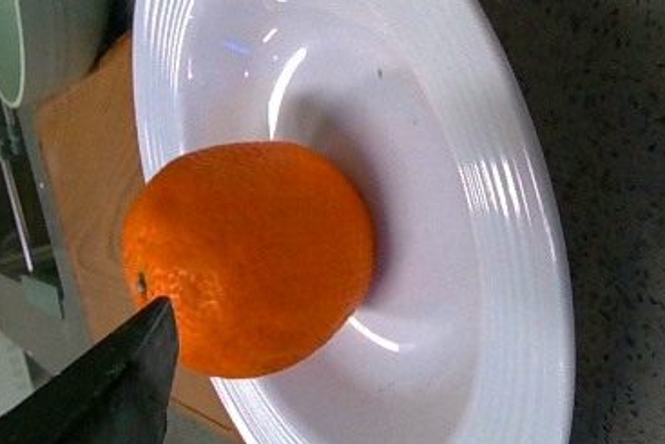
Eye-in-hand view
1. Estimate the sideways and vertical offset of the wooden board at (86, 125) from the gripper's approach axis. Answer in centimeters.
Left by 20 centimeters / down by 14 centimeters
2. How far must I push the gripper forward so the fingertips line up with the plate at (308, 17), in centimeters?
~14 centimeters
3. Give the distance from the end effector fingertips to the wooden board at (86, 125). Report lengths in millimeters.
~401 millimeters
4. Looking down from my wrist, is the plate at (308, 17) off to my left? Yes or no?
Yes
